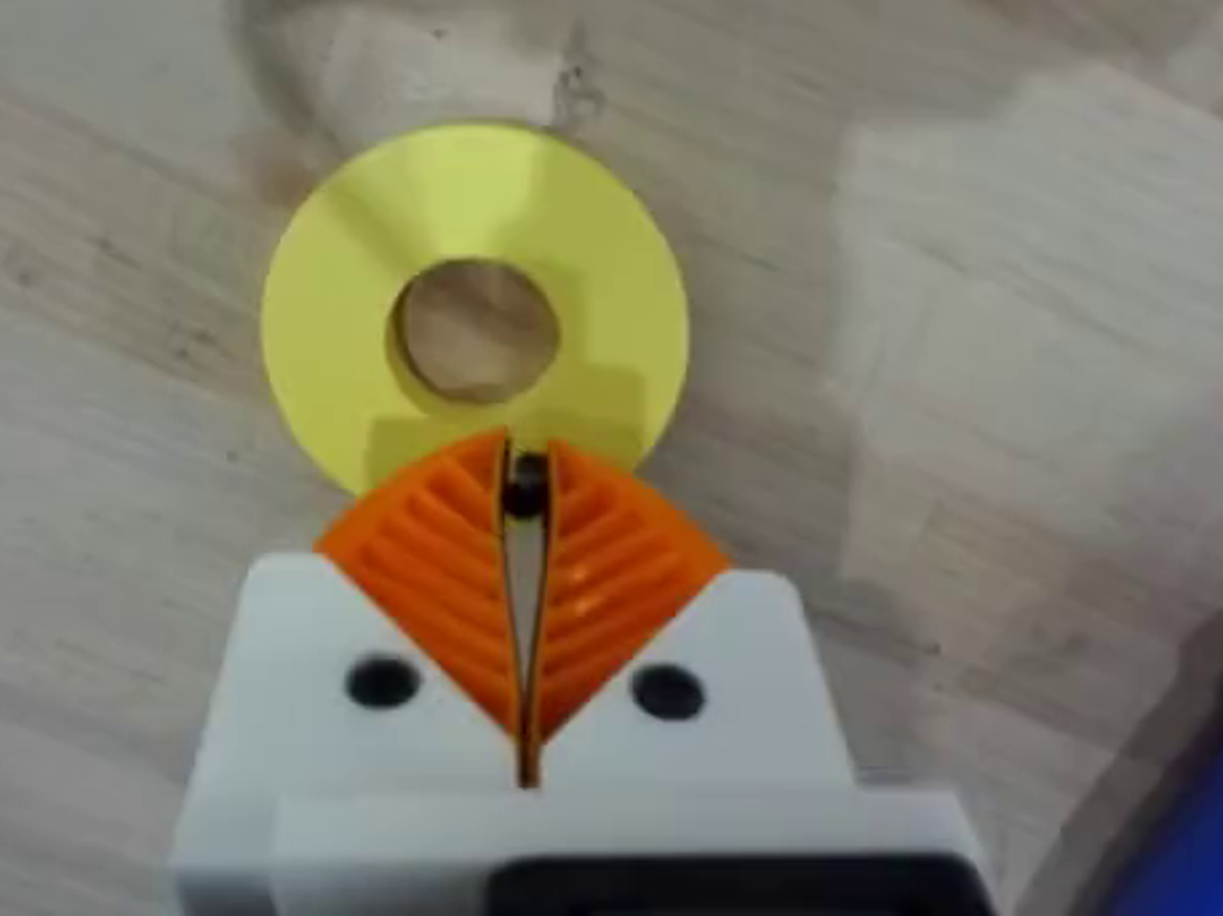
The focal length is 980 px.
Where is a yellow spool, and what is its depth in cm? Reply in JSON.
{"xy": [492, 193], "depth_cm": 19.4}
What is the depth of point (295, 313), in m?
0.205
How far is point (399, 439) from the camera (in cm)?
21.5
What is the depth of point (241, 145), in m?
0.209
